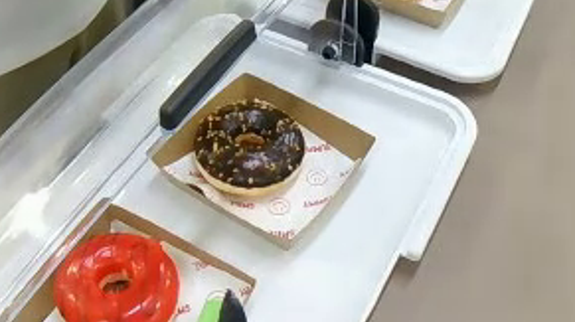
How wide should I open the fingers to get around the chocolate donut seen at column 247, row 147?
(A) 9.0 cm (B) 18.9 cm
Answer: (A) 9.0 cm
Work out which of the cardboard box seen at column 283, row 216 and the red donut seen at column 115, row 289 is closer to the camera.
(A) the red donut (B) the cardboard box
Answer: (A) the red donut
